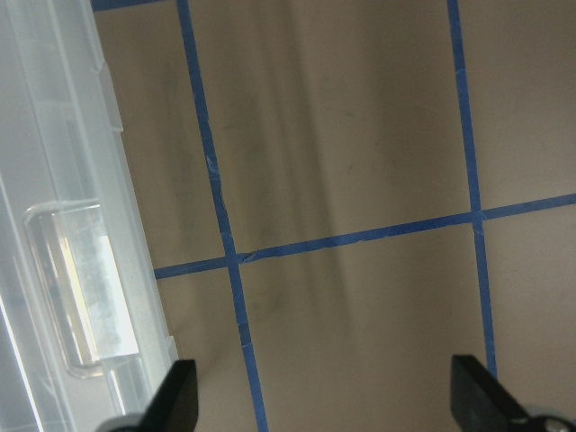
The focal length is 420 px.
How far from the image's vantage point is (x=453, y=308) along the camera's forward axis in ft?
1.36

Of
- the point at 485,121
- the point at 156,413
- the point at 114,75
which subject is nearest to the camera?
the point at 156,413

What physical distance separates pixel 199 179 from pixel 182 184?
0.63 inches

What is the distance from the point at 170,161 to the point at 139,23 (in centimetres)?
11.9

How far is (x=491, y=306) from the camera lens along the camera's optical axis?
41.6 centimetres

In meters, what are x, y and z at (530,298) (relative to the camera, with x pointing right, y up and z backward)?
(0.240, -0.082, -0.417)

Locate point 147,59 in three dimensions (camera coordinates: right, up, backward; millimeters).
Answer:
(-124, 136, -363)

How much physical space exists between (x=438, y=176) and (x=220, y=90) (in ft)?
0.71

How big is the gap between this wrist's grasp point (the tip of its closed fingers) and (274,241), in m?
0.24

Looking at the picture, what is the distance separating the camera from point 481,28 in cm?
37.8

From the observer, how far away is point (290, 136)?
14.98 inches

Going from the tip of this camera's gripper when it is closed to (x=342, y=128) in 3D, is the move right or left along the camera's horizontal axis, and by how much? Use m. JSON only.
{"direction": "right", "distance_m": 0.036}

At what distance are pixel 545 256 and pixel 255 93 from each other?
323 mm

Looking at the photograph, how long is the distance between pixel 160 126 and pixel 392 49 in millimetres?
219

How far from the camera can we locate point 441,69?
15.01 inches

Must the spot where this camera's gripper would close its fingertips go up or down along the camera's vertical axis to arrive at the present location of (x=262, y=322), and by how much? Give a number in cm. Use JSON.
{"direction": "down", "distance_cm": 4.5}

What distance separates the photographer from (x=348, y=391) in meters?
0.42

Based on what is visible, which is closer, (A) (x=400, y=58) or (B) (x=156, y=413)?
(B) (x=156, y=413)

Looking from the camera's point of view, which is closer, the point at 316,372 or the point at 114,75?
the point at 114,75

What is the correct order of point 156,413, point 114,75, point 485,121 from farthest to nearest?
point 485,121
point 114,75
point 156,413

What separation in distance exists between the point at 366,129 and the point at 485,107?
11.3cm

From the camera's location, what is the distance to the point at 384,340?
0.41 metres

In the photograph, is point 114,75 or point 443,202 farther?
point 443,202

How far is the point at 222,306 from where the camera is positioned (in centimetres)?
39.7

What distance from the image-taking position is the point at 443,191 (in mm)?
397

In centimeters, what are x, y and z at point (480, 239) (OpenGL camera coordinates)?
(18.4, -2.3, -40.6)

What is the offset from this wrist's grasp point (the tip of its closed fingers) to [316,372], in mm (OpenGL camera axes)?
(14, -96, -253)
